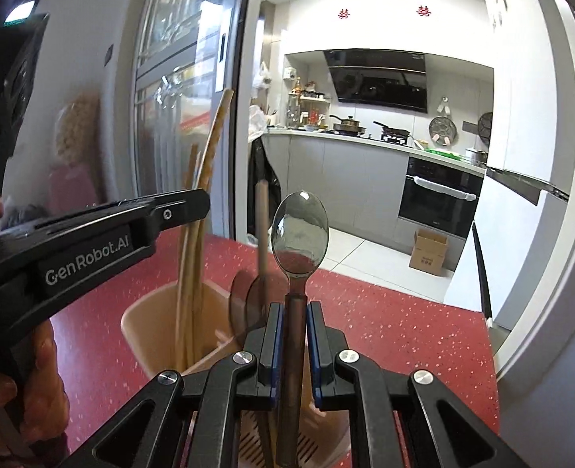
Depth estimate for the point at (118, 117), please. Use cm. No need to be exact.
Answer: 80 centimetres.
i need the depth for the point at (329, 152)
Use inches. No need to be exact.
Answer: 74 inches.
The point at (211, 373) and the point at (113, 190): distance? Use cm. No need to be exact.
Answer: 126 centimetres.
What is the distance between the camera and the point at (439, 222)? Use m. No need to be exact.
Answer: 1.48 metres.
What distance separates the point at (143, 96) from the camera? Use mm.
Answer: 739 millimetres.
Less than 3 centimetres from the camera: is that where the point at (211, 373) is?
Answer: No.
